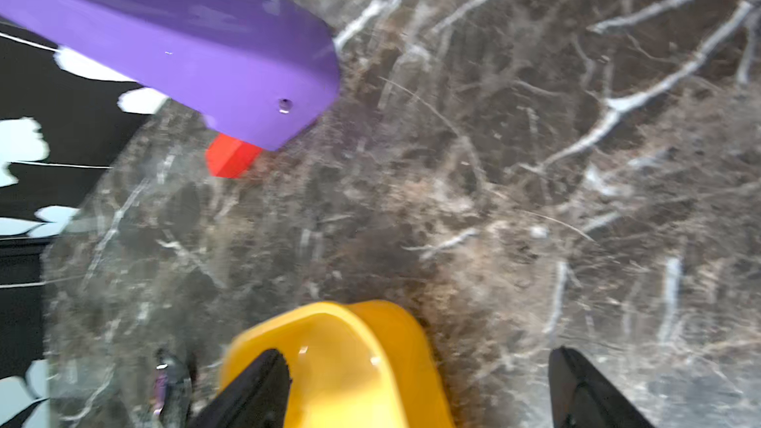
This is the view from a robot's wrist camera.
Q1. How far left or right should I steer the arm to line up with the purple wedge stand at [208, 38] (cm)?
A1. The lateral move that lines the hand up with the purple wedge stand at [208, 38] is 13.8 cm left.

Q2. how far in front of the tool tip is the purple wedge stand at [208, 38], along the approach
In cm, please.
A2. Counting only the direction the gripper points, the purple wedge stand at [208, 38] is ahead of the jaw tips by 16.7 cm.

